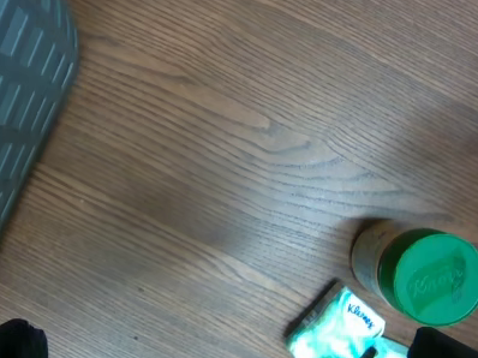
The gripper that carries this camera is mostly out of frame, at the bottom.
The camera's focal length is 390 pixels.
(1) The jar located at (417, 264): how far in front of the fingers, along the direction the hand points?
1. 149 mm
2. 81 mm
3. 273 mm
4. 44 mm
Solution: 1. 149 mm
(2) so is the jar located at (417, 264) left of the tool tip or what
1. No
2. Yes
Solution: 1. No
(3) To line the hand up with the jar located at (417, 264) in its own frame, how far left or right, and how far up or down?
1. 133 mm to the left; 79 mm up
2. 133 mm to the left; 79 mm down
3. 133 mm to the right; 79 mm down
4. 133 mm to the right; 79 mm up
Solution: 3. 133 mm to the right; 79 mm down
